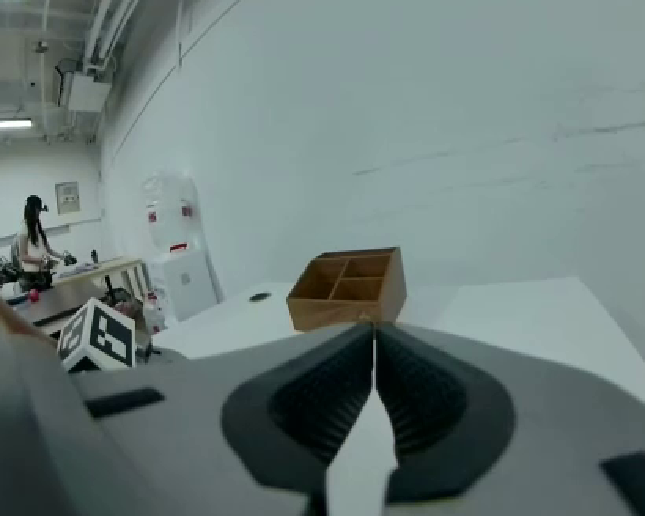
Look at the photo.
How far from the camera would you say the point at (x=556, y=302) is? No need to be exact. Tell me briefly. The depth is 12 inches.
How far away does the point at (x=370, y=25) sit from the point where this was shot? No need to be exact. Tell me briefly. Estimated at 22 inches.
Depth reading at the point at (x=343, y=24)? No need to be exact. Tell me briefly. The point at (x=343, y=24) sits about 24 inches away.
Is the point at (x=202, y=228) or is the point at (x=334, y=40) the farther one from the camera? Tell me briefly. The point at (x=202, y=228) is deeper.
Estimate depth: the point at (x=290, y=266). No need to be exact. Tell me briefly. The camera is 42 inches from the point at (x=290, y=266).
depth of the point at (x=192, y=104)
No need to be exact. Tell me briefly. About 49 inches.
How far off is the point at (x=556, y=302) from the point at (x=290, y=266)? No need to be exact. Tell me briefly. Looks like 37 inches.
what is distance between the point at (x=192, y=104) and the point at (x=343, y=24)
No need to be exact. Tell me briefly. Close to 44 inches.
